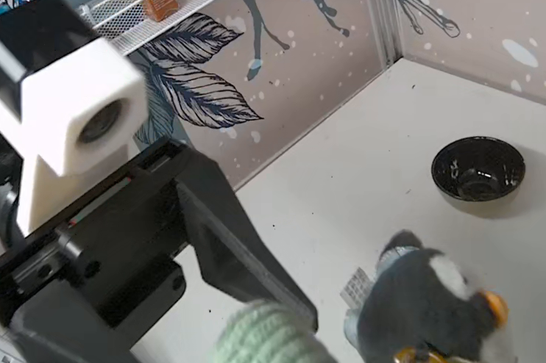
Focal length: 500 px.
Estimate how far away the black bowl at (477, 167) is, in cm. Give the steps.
True size ≈ 8.4 cm
Edge pixels: (478, 137), (478, 201)
Size in the image = 201 - 137 = 64 px
Depth = focal length * true size / size in the image = 500 * 8.4 / 64 = 65.6 cm
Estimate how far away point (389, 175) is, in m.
0.79
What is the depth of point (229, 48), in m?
0.87
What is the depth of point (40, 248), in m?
0.20
